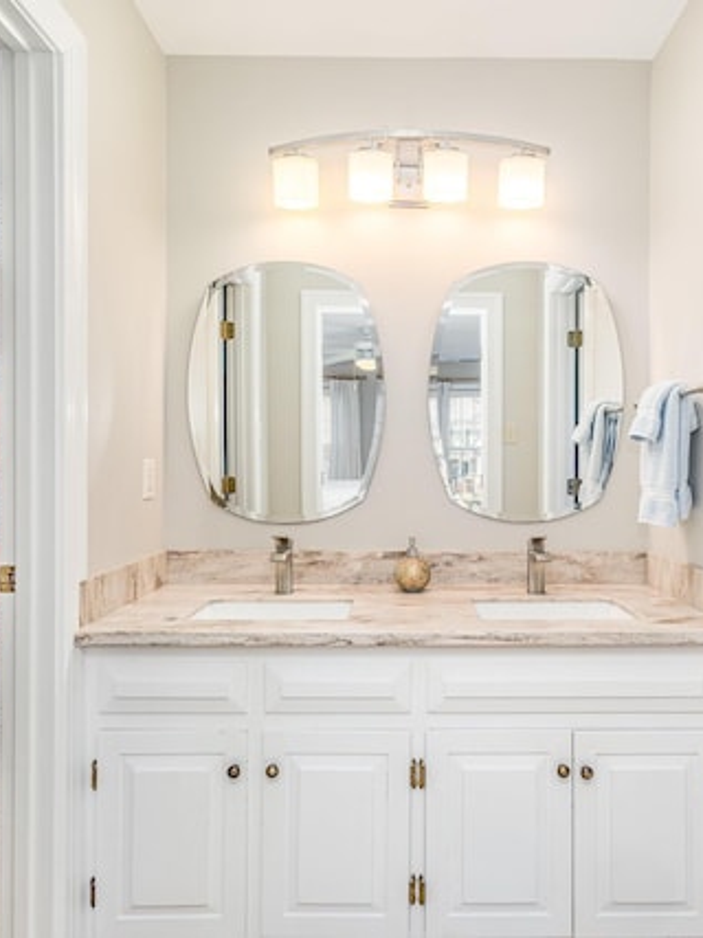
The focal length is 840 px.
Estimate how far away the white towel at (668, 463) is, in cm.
215.6
